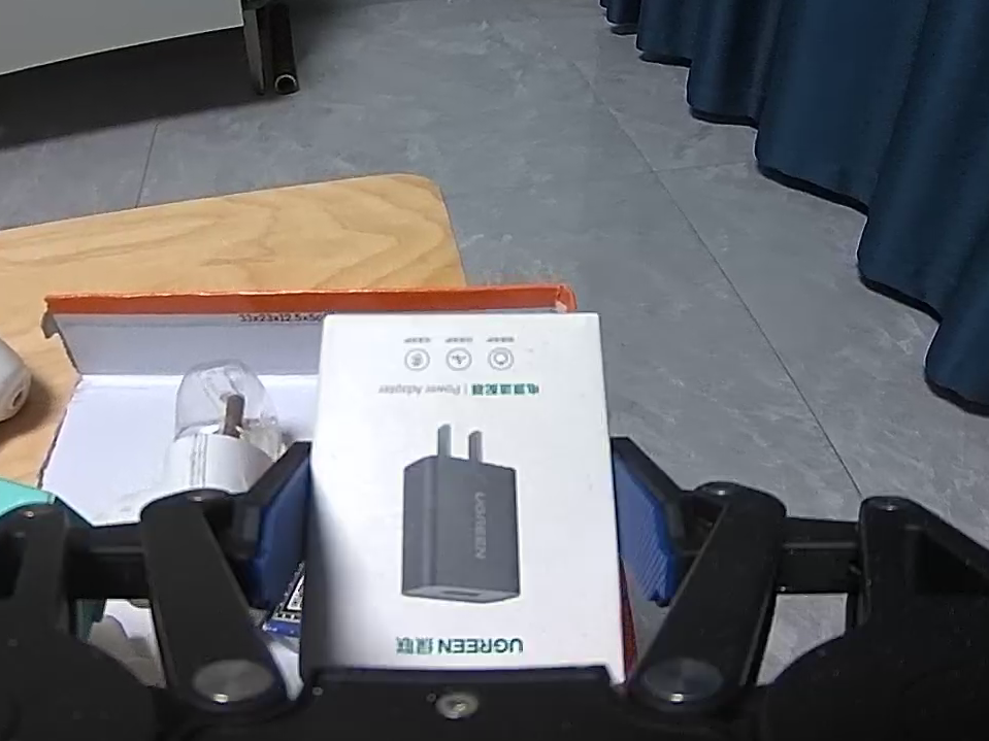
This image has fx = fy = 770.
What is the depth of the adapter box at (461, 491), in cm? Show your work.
Real size ≈ 5.0 cm
Opposite edges: (312, 487), (612, 497)
Size in pixels = √((612 - 312)² + (497 - 487)²) = 300 px
Depth = focal length × real size / size in pixels = 770 × 5.0 / 300 = 12.8 cm
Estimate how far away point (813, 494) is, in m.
0.684
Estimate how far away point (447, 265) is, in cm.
38.0
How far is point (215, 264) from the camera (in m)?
0.382
